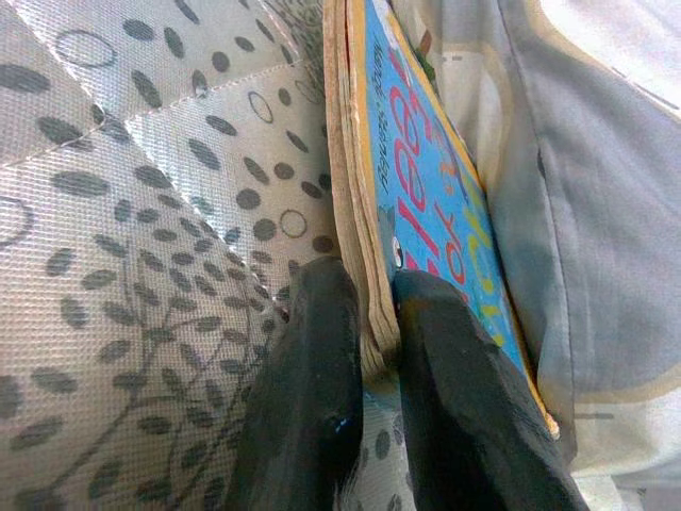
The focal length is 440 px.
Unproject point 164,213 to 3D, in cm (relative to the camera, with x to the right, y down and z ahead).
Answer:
(-3.6, -0.8, 8.6)

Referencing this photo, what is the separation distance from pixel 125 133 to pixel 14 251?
32mm

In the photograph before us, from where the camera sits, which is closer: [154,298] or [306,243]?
[154,298]

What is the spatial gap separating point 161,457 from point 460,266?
0.439ft

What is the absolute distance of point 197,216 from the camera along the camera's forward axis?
92 millimetres

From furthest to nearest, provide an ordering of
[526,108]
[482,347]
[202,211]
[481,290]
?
[526,108], [481,290], [202,211], [482,347]

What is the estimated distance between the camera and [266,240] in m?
0.100

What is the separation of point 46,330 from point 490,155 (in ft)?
0.837

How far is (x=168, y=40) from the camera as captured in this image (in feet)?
0.327

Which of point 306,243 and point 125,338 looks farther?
point 306,243

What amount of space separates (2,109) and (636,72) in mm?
251

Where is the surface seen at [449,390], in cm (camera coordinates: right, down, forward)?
(1.5, 2.0, 6.2)

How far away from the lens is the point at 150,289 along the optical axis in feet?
0.255

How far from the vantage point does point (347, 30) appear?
11.7cm

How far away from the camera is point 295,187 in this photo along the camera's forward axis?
113mm

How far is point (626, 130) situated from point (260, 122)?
0.185 metres

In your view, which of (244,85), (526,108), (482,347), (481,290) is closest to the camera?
(482,347)

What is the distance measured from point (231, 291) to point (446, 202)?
0.406 ft

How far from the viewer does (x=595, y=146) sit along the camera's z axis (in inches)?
8.48

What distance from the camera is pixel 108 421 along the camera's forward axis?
66 mm

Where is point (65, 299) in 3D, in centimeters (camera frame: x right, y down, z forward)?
(-4.4, 0.7, 6.8)

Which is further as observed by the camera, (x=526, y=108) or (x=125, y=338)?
(x=526, y=108)

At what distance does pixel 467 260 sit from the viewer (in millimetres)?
192
